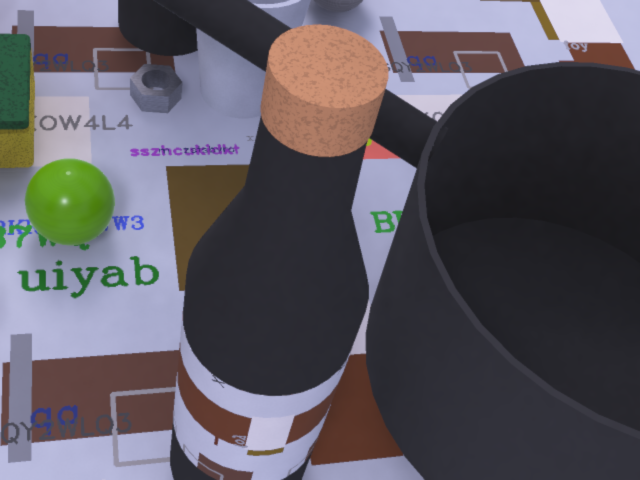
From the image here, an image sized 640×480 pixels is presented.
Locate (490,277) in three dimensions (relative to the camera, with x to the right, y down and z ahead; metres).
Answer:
(0.091, 0.020, 0.483)

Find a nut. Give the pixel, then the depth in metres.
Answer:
(158,80), 0.529 metres

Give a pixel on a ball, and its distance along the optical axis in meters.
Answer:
[69, 201], 0.424 meters

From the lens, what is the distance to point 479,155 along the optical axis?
17.92 inches

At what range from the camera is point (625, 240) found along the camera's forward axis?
505 mm

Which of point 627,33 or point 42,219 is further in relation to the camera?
point 627,33

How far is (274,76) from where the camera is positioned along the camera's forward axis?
21.6 centimetres

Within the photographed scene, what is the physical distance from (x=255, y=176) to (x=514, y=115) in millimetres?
231

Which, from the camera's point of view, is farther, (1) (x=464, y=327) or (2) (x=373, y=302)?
(2) (x=373, y=302)

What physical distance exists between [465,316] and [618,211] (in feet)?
0.672

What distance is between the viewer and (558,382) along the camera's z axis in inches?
17.71

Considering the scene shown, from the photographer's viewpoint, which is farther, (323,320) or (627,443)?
(627,443)

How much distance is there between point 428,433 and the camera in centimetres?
38.8

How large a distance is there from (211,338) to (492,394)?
0.378 feet

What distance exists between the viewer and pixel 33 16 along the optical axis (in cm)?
55.3

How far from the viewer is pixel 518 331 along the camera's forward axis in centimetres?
46.5

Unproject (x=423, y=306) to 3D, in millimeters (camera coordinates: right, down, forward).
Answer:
(41, 26, 357)

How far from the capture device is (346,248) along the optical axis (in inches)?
10.46

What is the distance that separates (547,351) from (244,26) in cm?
22.3
